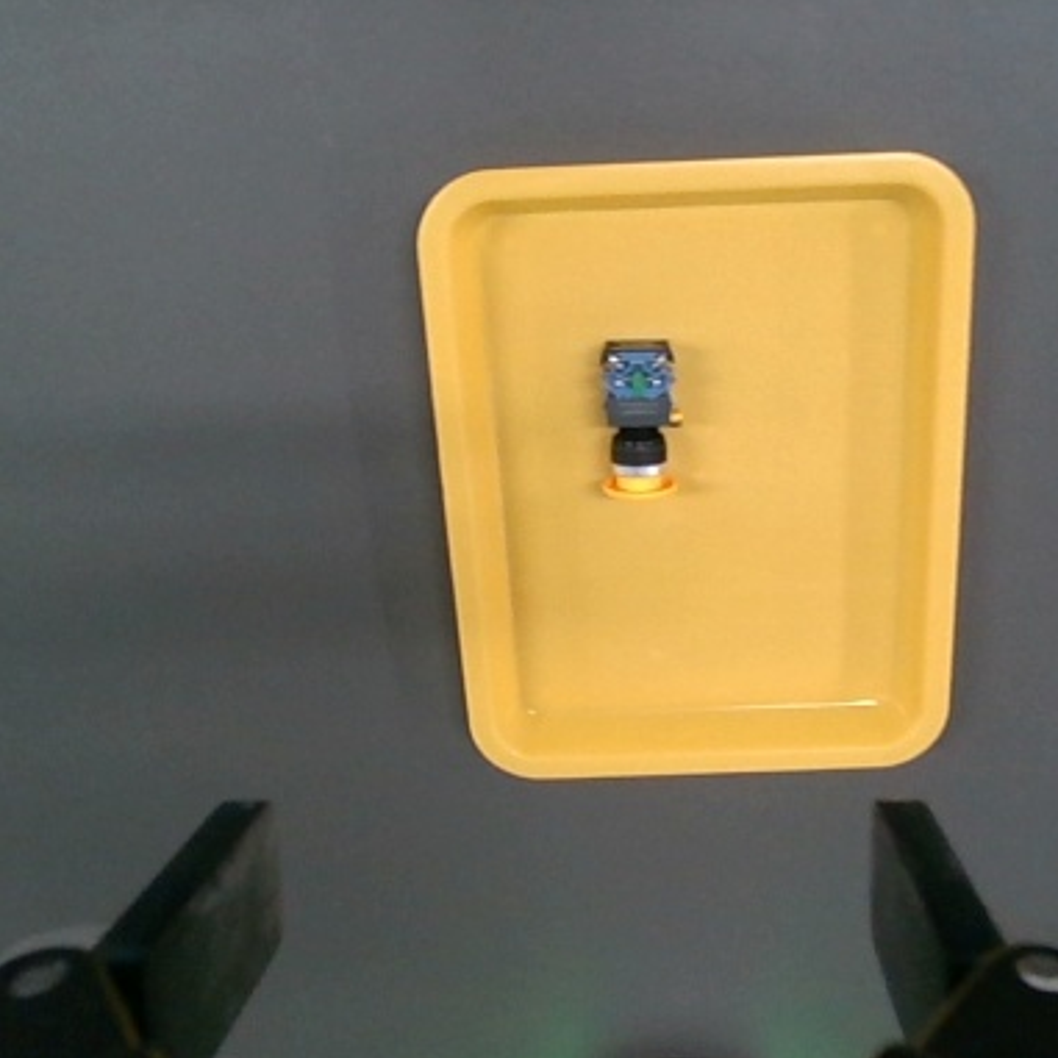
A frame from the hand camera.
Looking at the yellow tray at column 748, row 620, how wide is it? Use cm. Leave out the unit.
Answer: 26.5
